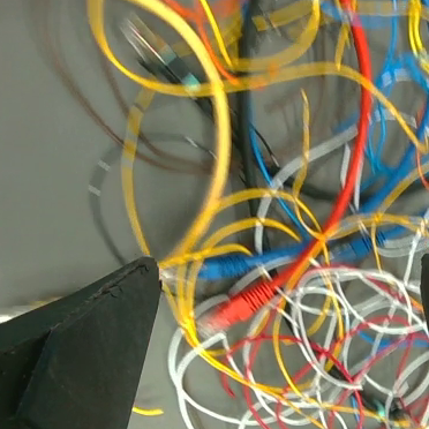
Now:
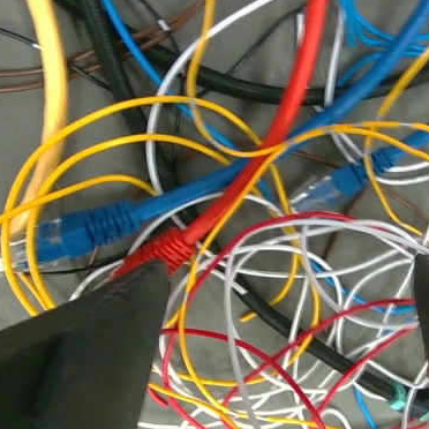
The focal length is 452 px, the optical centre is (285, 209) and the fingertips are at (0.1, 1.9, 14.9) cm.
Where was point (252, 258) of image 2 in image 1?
[304, 297]
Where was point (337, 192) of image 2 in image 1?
[354, 254]
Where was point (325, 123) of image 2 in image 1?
[354, 216]
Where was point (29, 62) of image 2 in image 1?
[205, 162]
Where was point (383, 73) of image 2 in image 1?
[388, 188]
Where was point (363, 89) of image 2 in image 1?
[376, 198]
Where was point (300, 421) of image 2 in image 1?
[318, 423]
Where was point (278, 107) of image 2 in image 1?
[333, 208]
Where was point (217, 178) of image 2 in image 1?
[293, 250]
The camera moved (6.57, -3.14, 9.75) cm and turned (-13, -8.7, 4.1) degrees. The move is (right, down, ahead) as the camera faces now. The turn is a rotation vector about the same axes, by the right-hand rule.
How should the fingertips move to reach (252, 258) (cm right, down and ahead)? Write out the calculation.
Match in image 1: (304, 297)
Lens distortion: small
With the camera's turn undone = (304, 297) rotated by (13, 8.7, -4.1) degrees = (376, 190)
Parallax in x = 376 - 252 = 124 px
Pixels from centre = 376 - 285 = 91 px
Depth = (focal length * move right - pixels from centre * move ahead) / parallax = (452 * 6.57 - 91 * 9.75) / 124 = (2969.64 - 887.25) / 124 = 2082.39 / 124 = 16.8 cm
Right of the camera = (x - centre x) * depth / focal length = (252 - 285) * 16.8 / 452 = -1.2 cm
Down from the camera = (y - centre y) * depth / focal length = (258 - 209) * 16.8 / 452 = 1.8 cm
From the fingertips = (right, down, depth) - fingertips = (-1.2, 1.8, 16.8) - (0.1, 1.9, 14.9) = (-1.3, -0.1, 1.9) cm
Is that point where the fingertips would close? maybe
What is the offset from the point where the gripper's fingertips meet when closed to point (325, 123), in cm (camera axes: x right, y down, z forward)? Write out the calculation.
Match in image 1: (354, 216)
Lens distortion: small
With the camera's turn undone = (354, 216) rotated by (13, 8.7, -4.1) degrees = (426, 102)
Parallax in x = 426 - 325 = 101 px
Pixels from centre = 426 - 285 = 141 px
Depth = (focal length * move right - pixels from centre * move ahead) / parallax = (452 * 6.57 - 141 * 9.75) / 101 = (2969.64 - 1374.75) / 101 = 1594.89 / 101 = 15.8 cm
Right of the camera = (x - centre x) * depth / focal length = (325 - 285) * 15.8 / 452 = 1.4 cm
Down from the camera = (y - centre y) * depth / focal length = (123 - 209) * 15.8 / 452 = -3.0 cm
From the fingertips = (right, down, depth) - fingertips = (1.4, -3.0, 15.8) - (0.1, 1.9, 14.9) = (1.3, -4.9, 0.9) cm
Is that point where the fingertips would close? no
